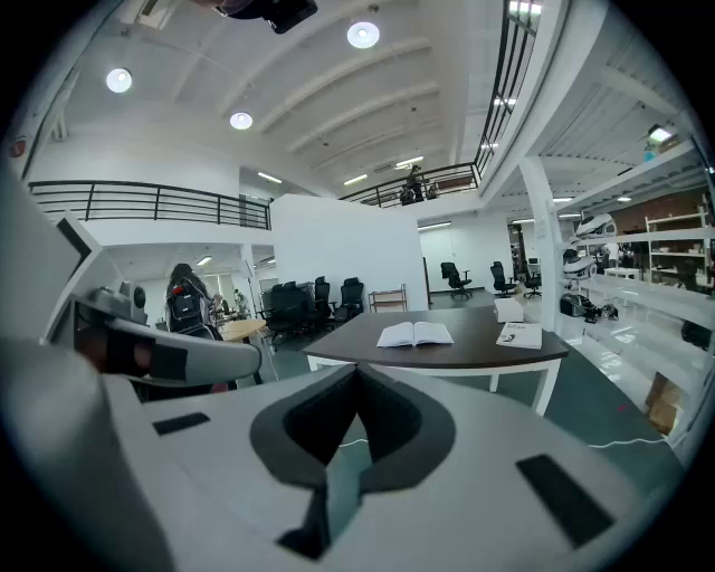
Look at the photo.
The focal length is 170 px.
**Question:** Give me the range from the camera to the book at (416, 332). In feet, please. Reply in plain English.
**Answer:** Approximately 2.9 feet.

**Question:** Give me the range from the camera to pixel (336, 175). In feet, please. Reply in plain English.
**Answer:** Approximately 26.3 feet.

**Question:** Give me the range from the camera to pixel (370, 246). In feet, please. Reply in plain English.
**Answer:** Approximately 11.9 feet.

